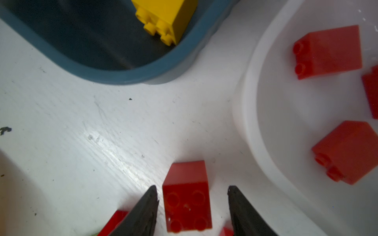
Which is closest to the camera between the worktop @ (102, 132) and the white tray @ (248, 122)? The white tray
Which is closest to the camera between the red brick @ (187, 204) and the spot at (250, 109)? The spot at (250, 109)
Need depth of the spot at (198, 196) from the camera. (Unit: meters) 0.088 meters
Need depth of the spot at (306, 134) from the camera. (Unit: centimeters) 12.2 centimeters
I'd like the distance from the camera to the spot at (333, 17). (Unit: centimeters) 11.7 centimeters
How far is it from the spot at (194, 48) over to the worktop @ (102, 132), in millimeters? 119 millimeters
